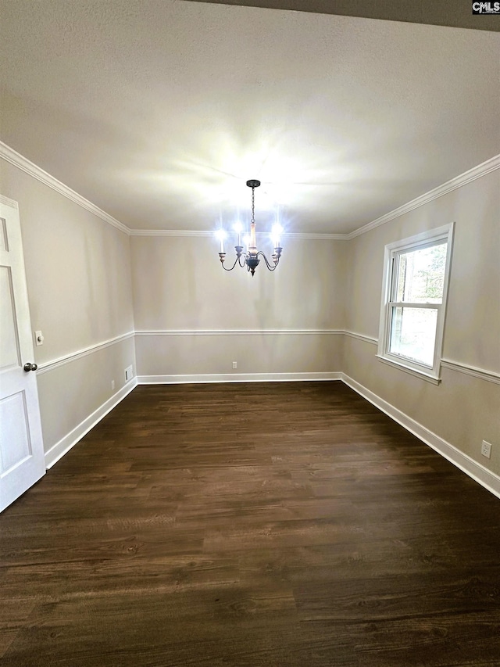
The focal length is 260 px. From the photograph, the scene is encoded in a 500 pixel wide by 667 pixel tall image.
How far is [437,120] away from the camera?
1493 mm

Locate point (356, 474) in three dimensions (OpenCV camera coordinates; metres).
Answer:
(0.90, 1.18, 2.18)

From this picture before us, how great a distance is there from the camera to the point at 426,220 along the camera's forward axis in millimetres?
2641

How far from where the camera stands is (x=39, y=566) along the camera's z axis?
1.43 metres

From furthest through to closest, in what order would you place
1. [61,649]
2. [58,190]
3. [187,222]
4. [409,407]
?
[187,222] > [409,407] > [58,190] > [61,649]

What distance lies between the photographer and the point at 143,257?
13.6ft

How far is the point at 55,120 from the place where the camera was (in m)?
1.52

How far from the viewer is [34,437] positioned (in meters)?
2.04

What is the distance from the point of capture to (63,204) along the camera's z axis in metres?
2.48

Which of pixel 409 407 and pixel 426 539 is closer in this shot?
pixel 426 539

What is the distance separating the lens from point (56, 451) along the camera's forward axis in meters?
2.37

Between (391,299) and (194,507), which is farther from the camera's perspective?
(391,299)

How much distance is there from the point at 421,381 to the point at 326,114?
2550 mm

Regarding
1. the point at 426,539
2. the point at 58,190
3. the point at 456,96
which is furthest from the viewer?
the point at 58,190

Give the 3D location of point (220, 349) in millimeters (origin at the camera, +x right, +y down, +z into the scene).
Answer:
(-505, 269, 4465)

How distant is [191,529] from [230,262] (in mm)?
3551

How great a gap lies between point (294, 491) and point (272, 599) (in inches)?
29.5

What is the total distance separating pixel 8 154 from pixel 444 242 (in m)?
3.64

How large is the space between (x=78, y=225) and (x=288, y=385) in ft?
11.7

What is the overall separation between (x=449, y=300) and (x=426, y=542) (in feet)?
6.29

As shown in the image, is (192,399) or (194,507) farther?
(192,399)

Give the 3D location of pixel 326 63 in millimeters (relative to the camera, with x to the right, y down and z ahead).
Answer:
(338, -1195, 1148)

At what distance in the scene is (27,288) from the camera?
204 centimetres
